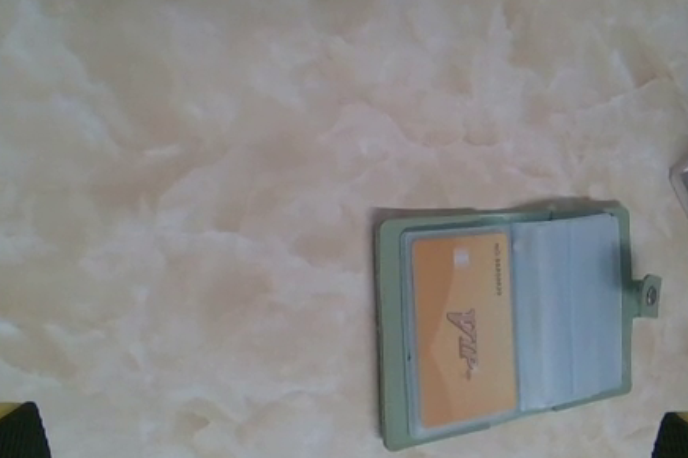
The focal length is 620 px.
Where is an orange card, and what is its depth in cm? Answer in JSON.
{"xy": [458, 270], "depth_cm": 29.0}
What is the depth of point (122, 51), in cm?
23.6
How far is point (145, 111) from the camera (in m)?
0.240
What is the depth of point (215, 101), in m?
0.251
